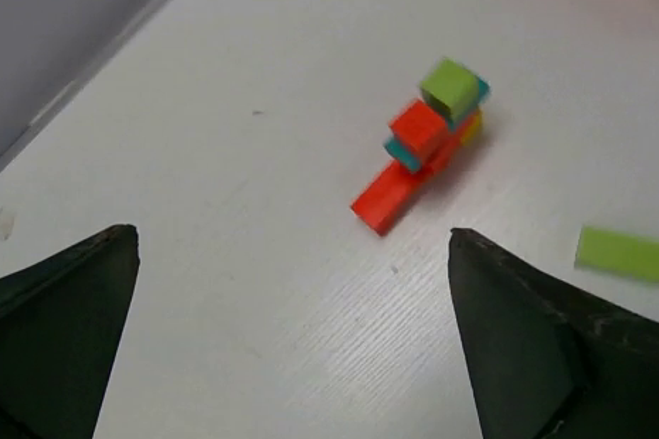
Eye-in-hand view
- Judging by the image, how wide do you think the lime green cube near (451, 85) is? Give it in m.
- 0.032 metres
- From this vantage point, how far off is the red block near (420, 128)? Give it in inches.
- 13.1 inches
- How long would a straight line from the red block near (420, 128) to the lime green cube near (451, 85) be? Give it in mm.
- 33 millimetres
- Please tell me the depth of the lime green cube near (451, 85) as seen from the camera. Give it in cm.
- 33.6 centimetres
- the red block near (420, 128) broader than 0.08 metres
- No
